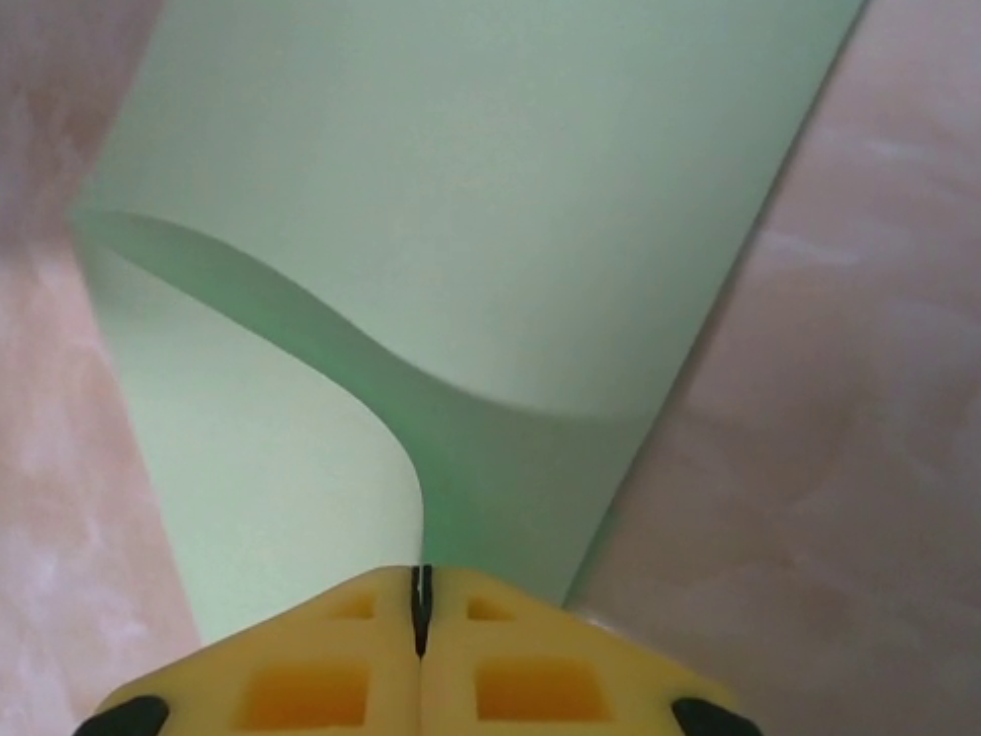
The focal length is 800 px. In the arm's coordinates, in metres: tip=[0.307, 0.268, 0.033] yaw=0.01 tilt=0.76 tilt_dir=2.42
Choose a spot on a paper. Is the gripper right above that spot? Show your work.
Paper: pixel (542, 118)
Where the gripper would land: (511, 568)
Offset right in the picture ≈ 0.007 m
Offset up in the picture ≈ 0.061 m
Picture right, in the arm's axes = (cos(yaw), sin(yaw)) = (cos(0.01), sin(0.01)) = (1.000, 0.010)
Picture up, in the arm's axes = (-sin(yaw), cos(yaw)) = (-0.010, 1.000)
Move = offset right × picture right + offset up × picture up = 0.007 × (1.000, 0.010) + 0.061 × (-0.010, 1.000) = (0.006, 0.061) m
New position = tip + move = (0.307, 0.268) + (0.006, 0.061) = (0.313, 0.329) m
Length of the move = √(0.006² + 0.061²) = 0.061 m
Lined up (within 0.02 m)? 0.061 ≥ 0.02, so no
